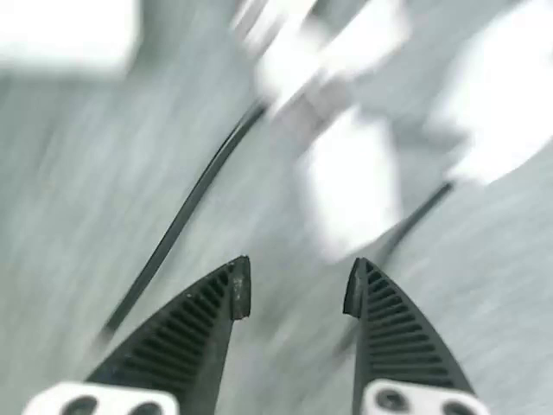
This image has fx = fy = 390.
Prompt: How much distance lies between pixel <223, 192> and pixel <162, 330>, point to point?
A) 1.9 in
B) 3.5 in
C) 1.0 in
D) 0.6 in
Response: B

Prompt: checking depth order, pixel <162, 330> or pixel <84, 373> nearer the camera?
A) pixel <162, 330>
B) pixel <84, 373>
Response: A

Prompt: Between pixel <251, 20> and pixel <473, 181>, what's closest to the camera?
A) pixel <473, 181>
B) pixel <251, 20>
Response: B

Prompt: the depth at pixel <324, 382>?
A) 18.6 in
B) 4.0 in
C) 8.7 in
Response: C

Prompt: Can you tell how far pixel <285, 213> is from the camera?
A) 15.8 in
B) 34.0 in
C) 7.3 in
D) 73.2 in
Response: C

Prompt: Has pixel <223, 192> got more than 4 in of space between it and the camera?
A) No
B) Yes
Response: B

